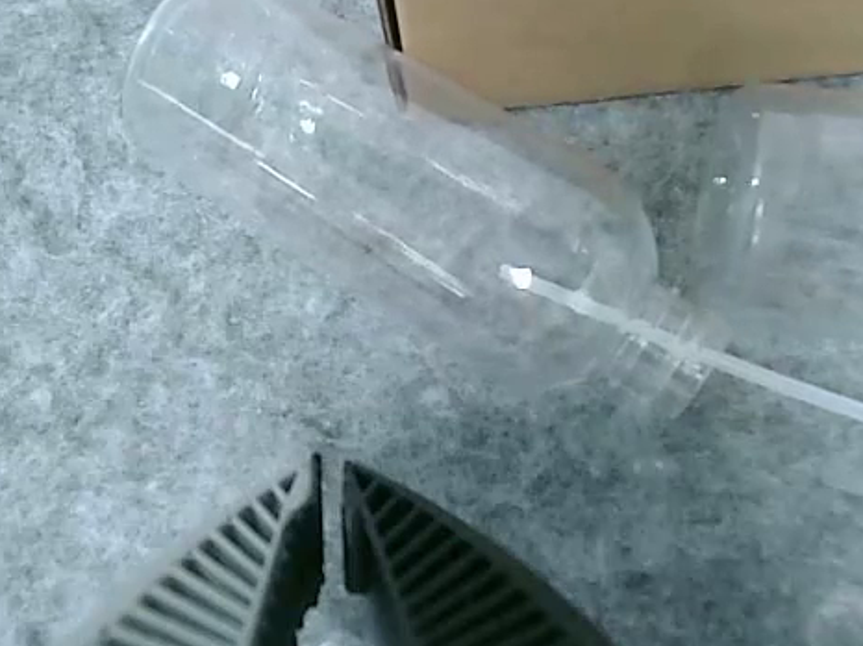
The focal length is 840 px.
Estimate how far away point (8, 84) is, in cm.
18.4
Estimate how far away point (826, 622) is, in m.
0.142
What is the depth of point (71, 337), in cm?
16.7
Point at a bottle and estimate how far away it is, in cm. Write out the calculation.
Location: (408, 187)
Opposite edges: (371, 296), (482, 102)
Size in pixels = sqrt((482 - 371)^2 + (296 - 102)^2) = 224 px
Real size: about 4.3 cm
Distance = focal length * real size / size in pixels = 840 * 4.3 / 224 = 16.1 cm
